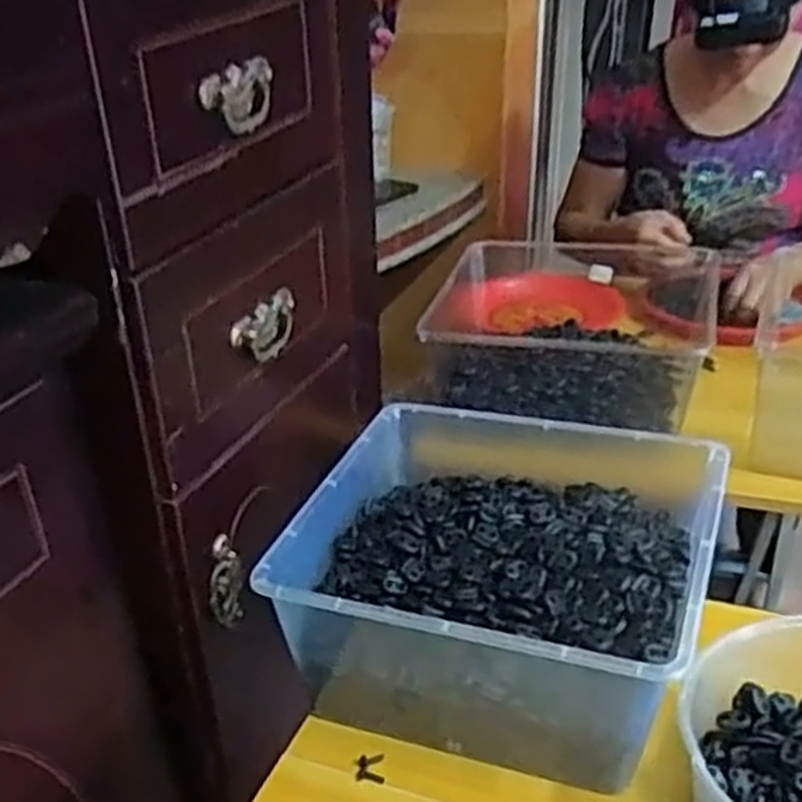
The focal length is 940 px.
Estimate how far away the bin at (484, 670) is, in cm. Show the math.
Edge pixels: (255, 565), (691, 658)
True size ≈ 35.8 cm
Size in the image = √((691 − 255)² + (658 − 565)²) = 446 px
Distance = focal length × true size / size in the image = 940 × 35.8 / 446 = 75.5 cm
